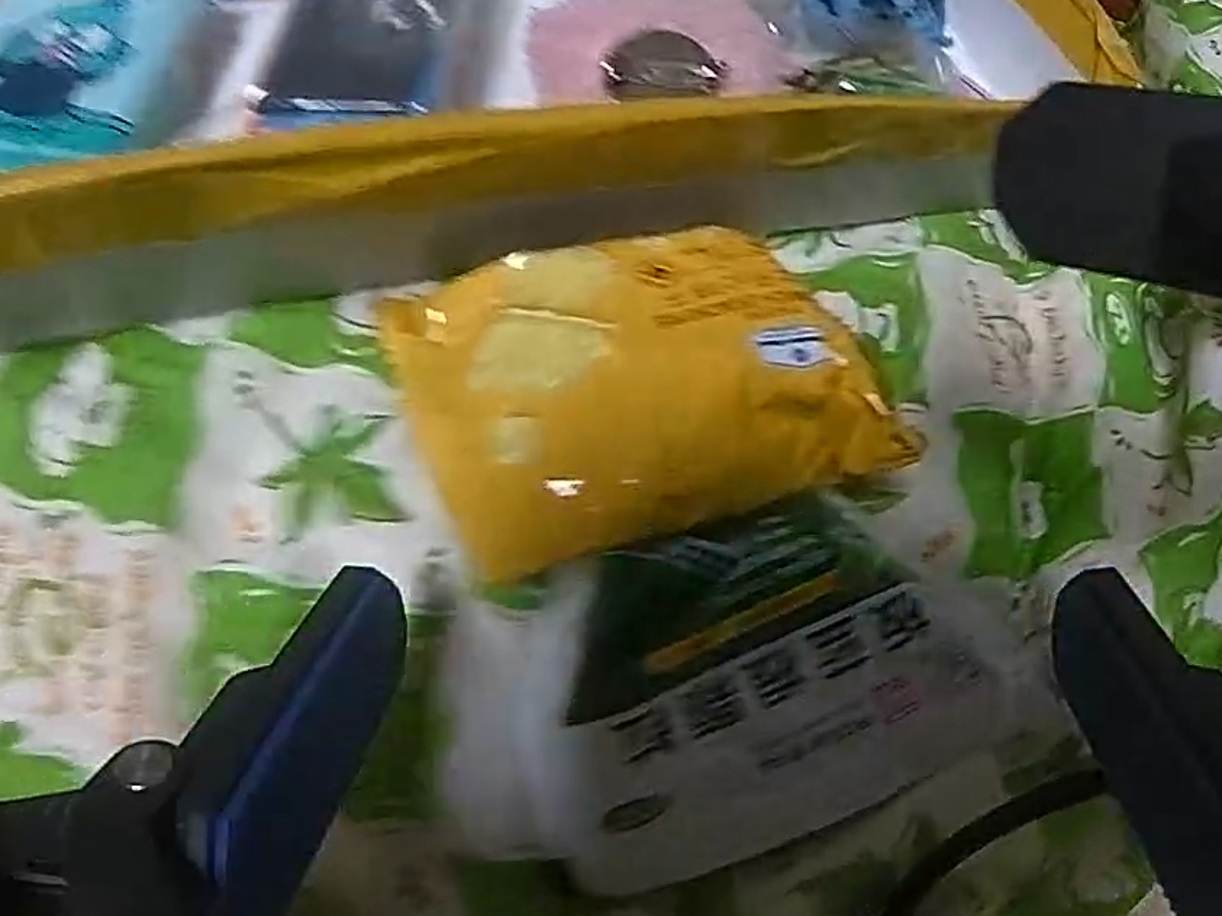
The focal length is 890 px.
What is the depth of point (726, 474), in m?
0.13
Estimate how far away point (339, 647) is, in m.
0.09
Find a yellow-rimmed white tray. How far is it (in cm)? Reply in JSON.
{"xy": [387, 210], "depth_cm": 13.3}
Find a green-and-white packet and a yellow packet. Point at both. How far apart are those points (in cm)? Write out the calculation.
Green-and-white packet: at (792, 703), depth ≈ 12.3 cm
Yellow packet: at (634, 399), depth ≈ 12.6 cm
Difference across the image ≈ 5.1 cm
Depth difference = 12.6 − 12.3 = 0.3 cm
Straight-line distance = √(difference across the image² + depth difference²) = √(5.1² + 0.3²) = 5.1 cm
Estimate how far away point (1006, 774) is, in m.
0.13
